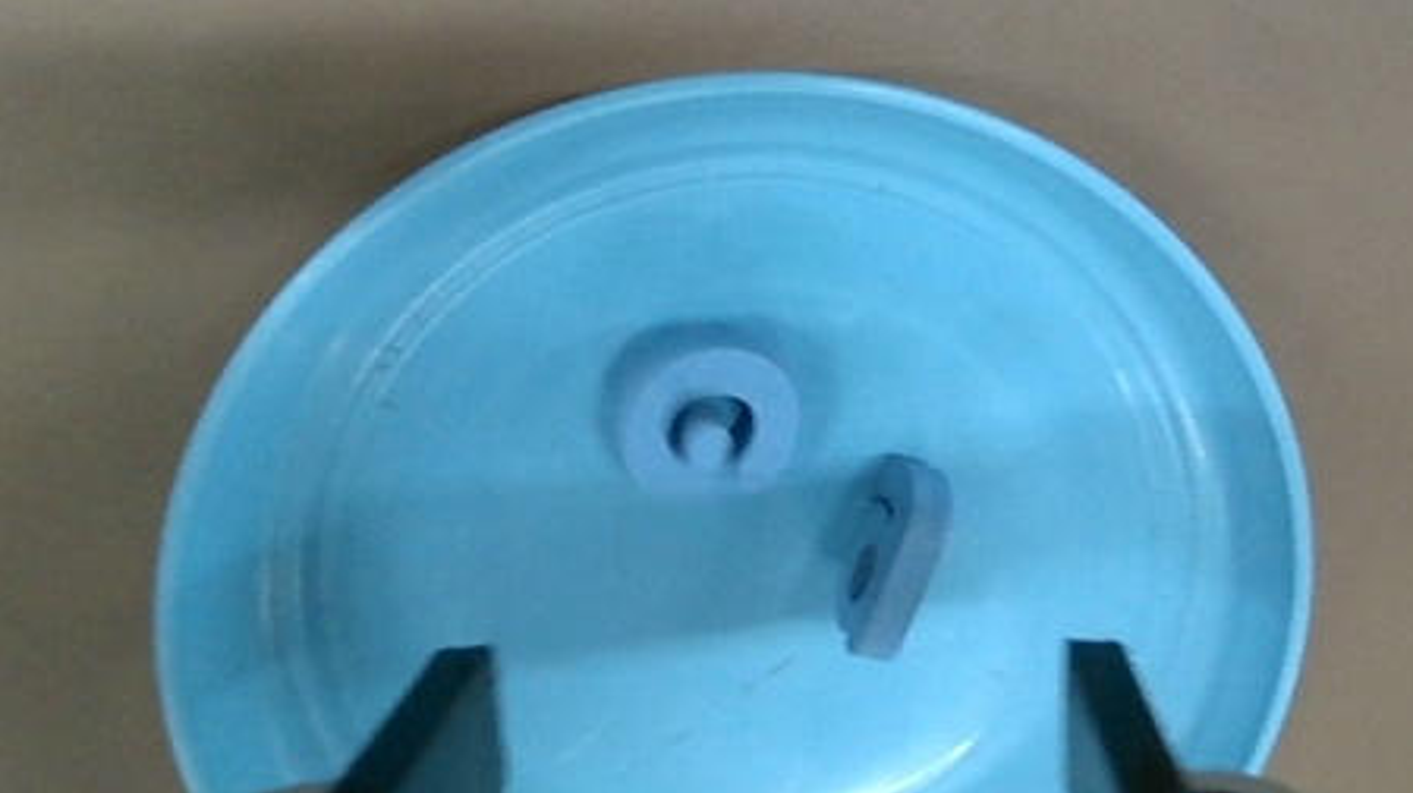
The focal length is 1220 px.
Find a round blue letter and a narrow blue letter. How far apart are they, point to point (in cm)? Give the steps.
Round blue letter: pixel (700, 410), depth ≈ 21.7 cm
Narrow blue letter: pixel (892, 558), depth ≈ 22.0 cm
Gap across the image ≈ 4.4 cm
Depth gap = 22.0 - 21.7 = 0.3 cm
Total distance = √(gap across the image² + depth gap²) = √(4.4² + 0.3²) = 4.4 cm
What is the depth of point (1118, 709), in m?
0.132
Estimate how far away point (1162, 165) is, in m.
0.223
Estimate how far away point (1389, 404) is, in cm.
24.2
